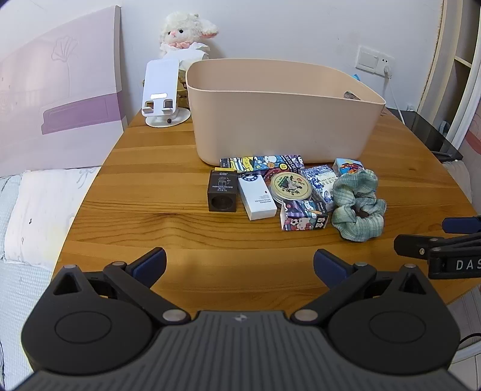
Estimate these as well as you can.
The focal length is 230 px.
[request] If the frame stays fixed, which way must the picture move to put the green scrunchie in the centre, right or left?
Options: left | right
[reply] left
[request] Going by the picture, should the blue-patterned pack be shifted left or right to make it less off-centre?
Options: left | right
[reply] left
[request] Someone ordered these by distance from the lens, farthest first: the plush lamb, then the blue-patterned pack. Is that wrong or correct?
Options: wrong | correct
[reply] correct
